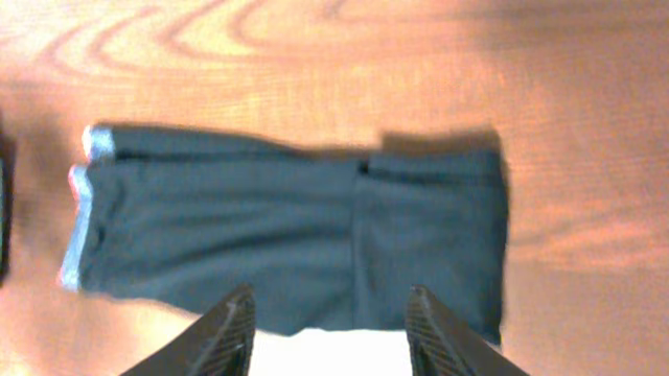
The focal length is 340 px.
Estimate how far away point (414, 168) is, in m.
0.30
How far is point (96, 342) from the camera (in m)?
0.44
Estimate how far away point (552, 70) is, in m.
0.28
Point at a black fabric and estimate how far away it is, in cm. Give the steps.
Position in the image: (226, 212)
Endpoints: (287, 333), (299, 152)
Apparent span = √((299 − 287)² + (333 − 152)²) = 181 px
True span ≈ 18.3 cm
Distance from the camera = focal length × true span / apparent span = 340 × 18.3 / 181 = 34.4 cm
